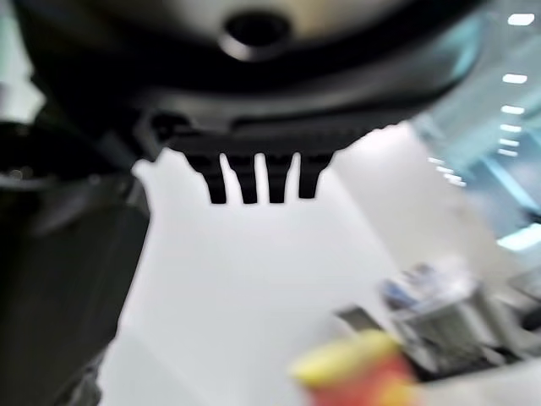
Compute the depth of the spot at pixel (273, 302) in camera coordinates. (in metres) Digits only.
0.852
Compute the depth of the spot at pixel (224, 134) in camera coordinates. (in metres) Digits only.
0.067
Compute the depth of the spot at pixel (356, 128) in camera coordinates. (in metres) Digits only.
0.064
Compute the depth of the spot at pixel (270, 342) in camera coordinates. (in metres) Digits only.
0.791
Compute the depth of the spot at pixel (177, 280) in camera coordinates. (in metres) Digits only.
0.686
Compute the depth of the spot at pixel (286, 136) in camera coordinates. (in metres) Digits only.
0.069
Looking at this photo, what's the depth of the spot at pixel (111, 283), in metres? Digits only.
0.067
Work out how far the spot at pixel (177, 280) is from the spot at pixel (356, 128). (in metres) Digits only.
0.707
